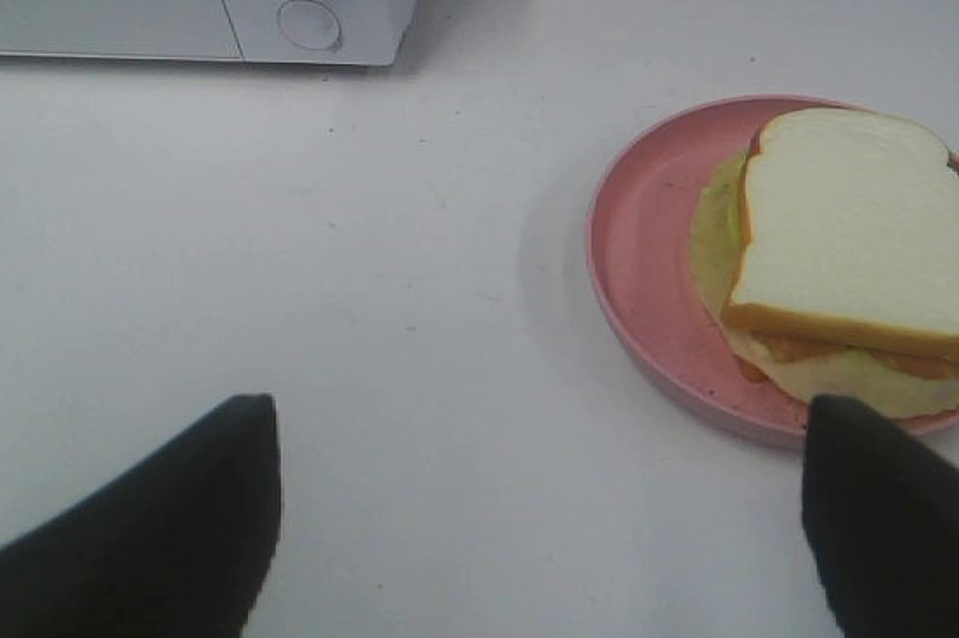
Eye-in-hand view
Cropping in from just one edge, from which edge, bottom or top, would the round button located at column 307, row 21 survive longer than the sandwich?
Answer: bottom
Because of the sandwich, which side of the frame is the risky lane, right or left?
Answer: right
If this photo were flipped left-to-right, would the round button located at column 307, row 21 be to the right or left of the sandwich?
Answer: right
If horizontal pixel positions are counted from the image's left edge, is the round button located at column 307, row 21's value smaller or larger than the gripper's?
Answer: smaller
